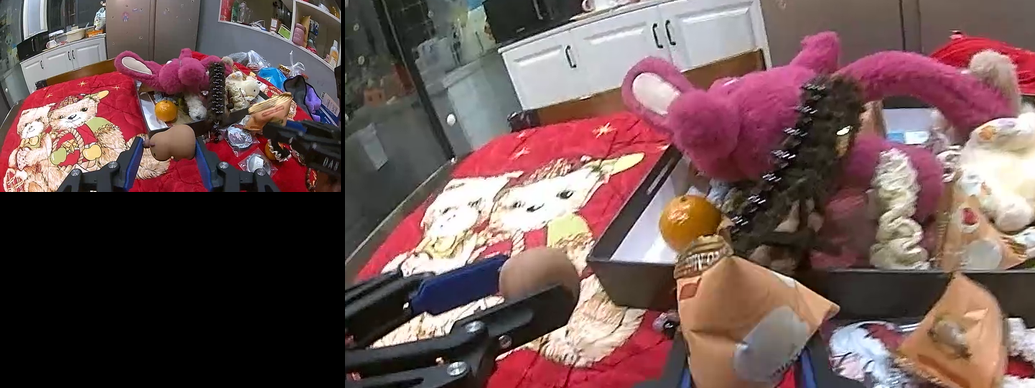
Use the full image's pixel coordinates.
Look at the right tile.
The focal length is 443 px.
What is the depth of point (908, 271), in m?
0.186
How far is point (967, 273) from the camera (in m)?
0.178
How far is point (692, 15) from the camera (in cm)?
156.1
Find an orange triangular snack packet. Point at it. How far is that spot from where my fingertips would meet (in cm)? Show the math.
Where the fingertips would meet: pixel (751, 350), depth ≈ 12.9 cm
Orange triangular snack packet: pixel (746, 315), depth ≈ 10.4 cm
Forward = object depth − fingertip depth = 10.4 − 12.9 = -2.5 cm
Right of the fingertips ≈ -0.1 cm
Down from the fingertips ≈ -1.6 cm
Straight-line distance = √(forward² + right² + down²) = √((-2.5)² + (-0.1)² + (-1.6)²) = 3.0 cm
